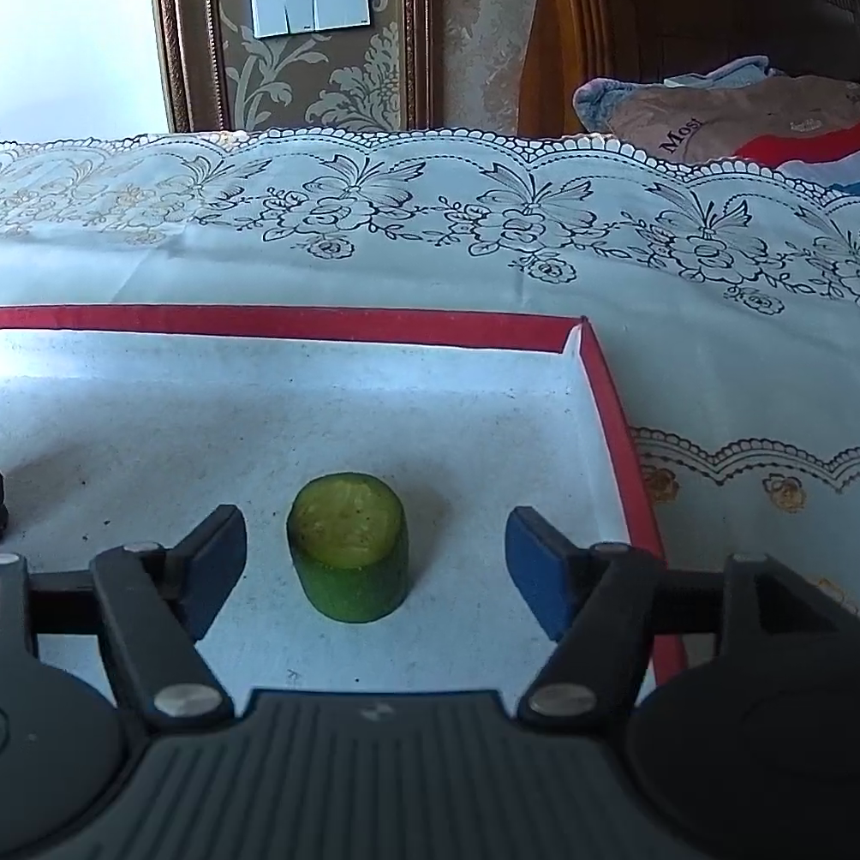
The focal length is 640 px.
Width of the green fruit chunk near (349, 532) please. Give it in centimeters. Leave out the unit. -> 3.0
